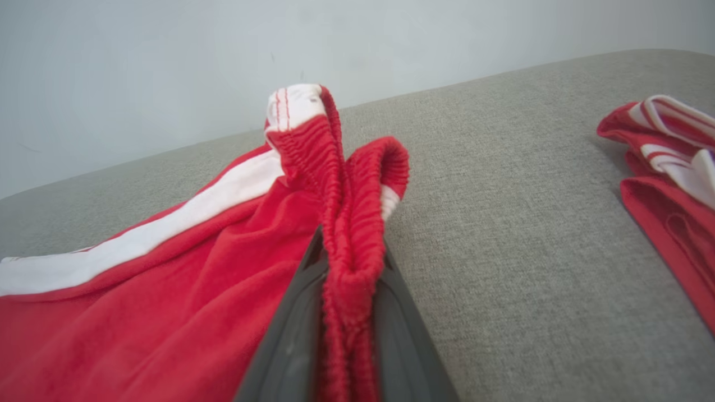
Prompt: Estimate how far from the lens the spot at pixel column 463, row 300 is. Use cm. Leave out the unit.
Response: 11.4

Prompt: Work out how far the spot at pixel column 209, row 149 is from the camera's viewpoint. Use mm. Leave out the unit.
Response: 275

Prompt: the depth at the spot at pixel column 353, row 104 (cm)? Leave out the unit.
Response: 44.9

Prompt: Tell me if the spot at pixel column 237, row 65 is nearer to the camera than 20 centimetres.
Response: no

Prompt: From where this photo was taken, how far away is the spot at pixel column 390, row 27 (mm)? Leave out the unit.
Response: 375

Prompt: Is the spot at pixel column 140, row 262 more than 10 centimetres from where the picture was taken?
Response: yes

